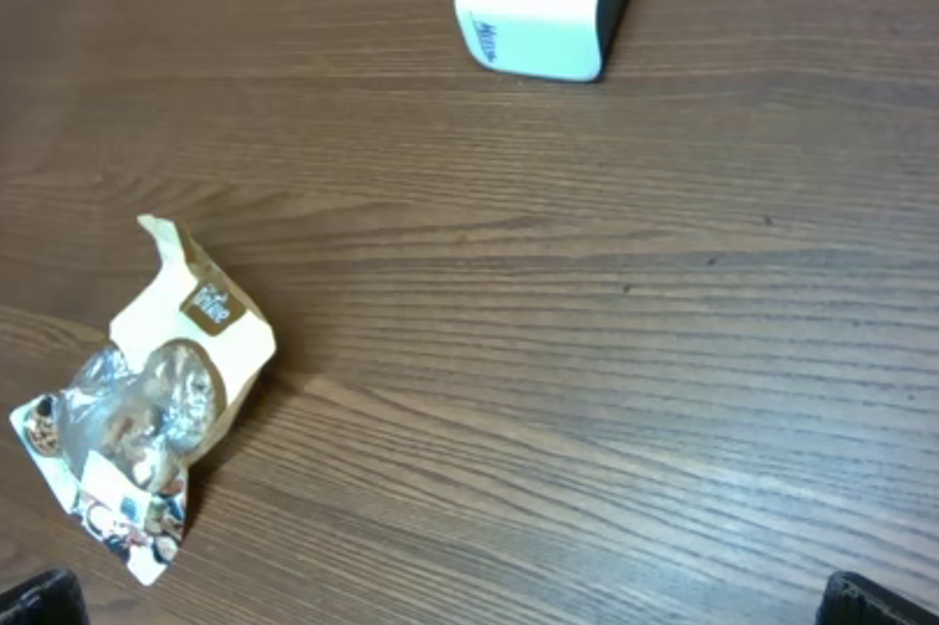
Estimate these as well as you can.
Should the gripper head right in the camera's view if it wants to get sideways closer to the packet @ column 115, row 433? no
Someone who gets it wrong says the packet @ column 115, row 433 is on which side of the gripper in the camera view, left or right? right
